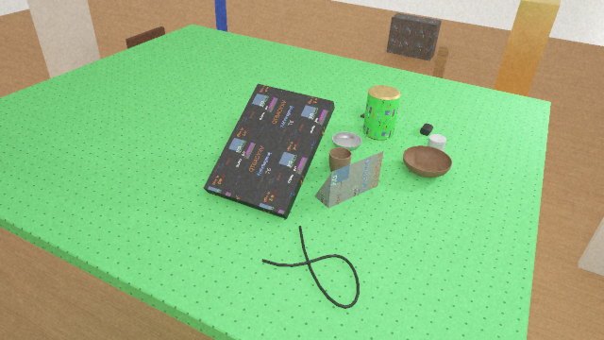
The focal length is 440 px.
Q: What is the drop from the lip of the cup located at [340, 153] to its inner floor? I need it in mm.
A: Approx. 41 millimetres
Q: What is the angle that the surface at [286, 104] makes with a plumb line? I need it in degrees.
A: Approx. 59°
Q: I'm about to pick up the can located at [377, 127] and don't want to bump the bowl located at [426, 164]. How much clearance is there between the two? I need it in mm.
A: Approx. 86 millimetres
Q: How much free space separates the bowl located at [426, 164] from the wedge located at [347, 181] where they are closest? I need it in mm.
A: Approx. 72 millimetres
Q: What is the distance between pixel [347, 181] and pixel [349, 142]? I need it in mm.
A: Approx. 216 millimetres
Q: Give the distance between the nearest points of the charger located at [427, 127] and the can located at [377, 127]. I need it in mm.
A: Approx. 64 millimetres
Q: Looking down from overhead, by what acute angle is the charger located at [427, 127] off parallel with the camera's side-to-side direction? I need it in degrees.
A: Approx. 60°
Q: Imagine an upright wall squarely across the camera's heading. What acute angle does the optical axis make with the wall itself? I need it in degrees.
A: Approx. 55°
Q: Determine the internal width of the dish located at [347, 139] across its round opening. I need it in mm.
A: Approx. 64 millimetres
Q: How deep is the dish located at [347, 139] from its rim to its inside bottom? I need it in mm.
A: Approx. 12 millimetres
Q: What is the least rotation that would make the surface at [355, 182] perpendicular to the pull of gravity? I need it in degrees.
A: Approx. 90°
